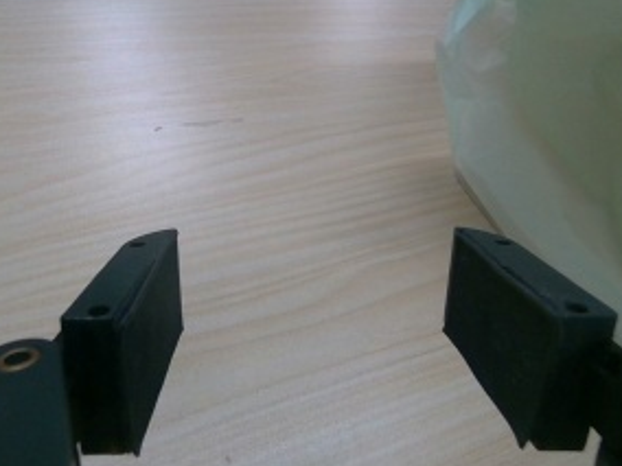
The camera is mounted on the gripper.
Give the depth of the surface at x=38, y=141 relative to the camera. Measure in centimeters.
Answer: The distance from the camera to the surface at x=38, y=141 is 24.4 centimeters.
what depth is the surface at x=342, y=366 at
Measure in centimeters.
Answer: The depth of the surface at x=342, y=366 is 18.2 centimeters.
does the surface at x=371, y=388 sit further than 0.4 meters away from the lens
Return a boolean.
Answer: False
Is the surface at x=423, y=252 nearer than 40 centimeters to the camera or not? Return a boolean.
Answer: True
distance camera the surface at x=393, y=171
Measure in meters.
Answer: The range from the camera to the surface at x=393, y=171 is 0.267 meters.
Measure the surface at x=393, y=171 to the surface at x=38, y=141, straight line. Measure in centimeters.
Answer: distance from the surface at x=393, y=171 to the surface at x=38, y=141 is roughly 19.4 centimeters
